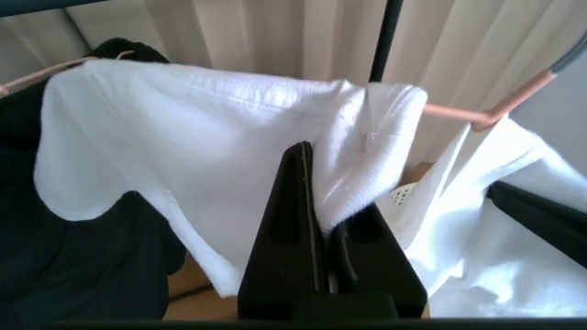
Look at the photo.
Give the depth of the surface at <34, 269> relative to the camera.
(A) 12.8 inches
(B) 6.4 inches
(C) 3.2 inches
(A) 12.8 inches
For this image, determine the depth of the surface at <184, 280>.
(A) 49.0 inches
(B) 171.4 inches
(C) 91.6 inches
(A) 49.0 inches
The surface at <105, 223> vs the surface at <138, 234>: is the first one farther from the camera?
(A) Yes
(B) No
(B) No
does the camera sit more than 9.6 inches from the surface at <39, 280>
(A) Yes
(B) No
(A) Yes
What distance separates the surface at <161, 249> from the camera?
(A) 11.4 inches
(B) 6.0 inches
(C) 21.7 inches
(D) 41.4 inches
(C) 21.7 inches
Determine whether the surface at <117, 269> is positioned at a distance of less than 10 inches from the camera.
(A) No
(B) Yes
(A) No
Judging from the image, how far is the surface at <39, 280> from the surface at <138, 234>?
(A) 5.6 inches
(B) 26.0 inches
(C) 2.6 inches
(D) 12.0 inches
(A) 5.6 inches
